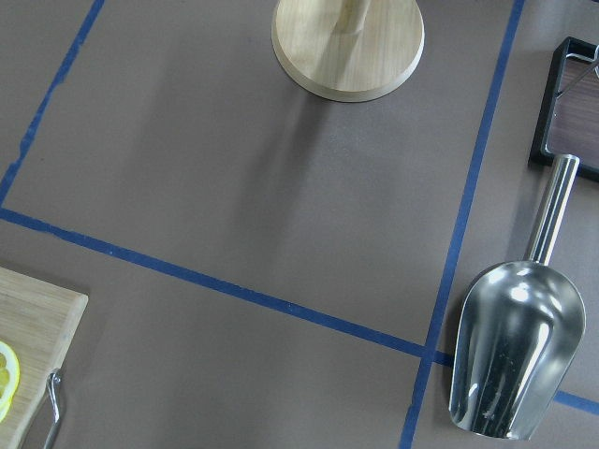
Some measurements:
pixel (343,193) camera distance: 39.4 centimeters
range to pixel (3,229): 37.4 centimeters
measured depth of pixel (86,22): 41.9 centimeters
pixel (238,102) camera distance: 40.8 centimeters
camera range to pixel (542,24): 44.1 centimeters
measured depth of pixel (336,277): 37.8 centimeters
